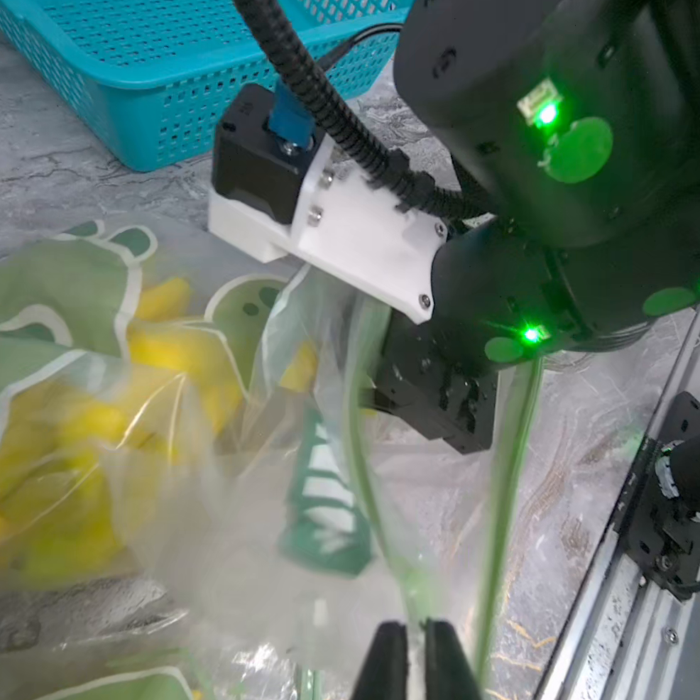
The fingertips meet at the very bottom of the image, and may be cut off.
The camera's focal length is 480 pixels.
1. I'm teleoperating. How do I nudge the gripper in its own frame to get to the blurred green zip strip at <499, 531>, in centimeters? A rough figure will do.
Shift 6cm to the right, 17cm down and 21cm forward.
